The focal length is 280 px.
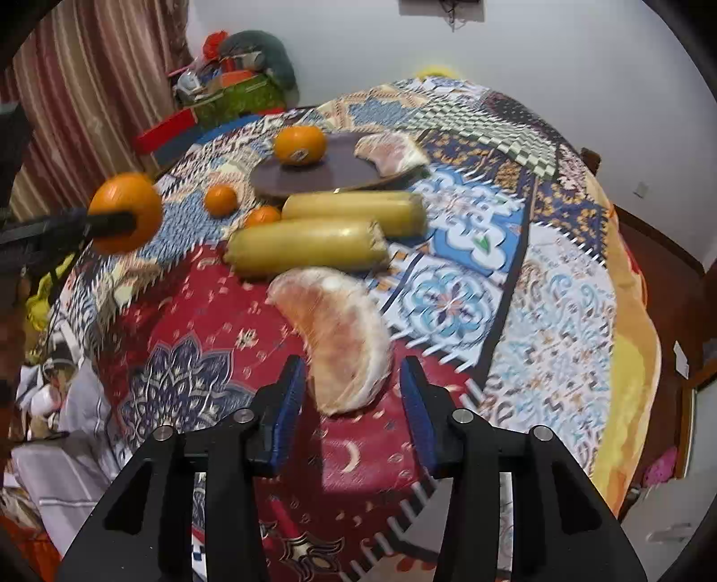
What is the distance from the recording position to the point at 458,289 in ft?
0.556

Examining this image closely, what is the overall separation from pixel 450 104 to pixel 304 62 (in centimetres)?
137.5

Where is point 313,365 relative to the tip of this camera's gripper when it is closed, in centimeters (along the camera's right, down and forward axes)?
(-2.0, -0.1, 1.0)

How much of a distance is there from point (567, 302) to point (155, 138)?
52.03 inches

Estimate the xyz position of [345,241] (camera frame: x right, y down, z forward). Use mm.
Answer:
(-3, -33, 166)

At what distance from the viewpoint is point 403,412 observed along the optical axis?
0.125 metres

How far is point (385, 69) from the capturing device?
1096 millimetres

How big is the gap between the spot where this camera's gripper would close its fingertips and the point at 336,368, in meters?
0.008

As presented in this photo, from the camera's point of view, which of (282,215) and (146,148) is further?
(146,148)

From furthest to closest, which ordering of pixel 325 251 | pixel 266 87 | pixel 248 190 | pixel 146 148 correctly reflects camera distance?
pixel 266 87, pixel 146 148, pixel 248 190, pixel 325 251

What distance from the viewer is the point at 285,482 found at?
0.105 m

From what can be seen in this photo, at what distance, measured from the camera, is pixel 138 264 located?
0.219 meters

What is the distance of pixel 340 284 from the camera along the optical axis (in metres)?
0.149

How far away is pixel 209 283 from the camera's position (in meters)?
0.190

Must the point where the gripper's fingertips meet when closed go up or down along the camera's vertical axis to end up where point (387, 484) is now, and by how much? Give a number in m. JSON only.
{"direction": "down", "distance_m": 0.048}

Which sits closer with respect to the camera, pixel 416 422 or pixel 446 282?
pixel 416 422

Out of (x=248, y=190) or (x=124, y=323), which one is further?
(x=248, y=190)

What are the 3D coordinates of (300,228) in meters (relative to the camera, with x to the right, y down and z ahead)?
(-0.031, -0.043, 0.171)

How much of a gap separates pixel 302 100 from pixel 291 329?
1.846m

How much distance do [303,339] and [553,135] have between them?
1.957 ft

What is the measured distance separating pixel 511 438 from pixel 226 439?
85 mm

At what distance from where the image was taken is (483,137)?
0.312m

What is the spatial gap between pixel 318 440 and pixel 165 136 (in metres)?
1.268

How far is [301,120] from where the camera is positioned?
0.427 meters

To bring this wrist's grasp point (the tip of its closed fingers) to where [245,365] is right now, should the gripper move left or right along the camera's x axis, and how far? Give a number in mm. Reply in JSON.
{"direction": "left", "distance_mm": 59}

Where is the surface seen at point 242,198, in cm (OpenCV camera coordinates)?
(-12.1, -10.9, 28.0)

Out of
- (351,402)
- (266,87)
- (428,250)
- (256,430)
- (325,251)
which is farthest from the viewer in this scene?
(266,87)
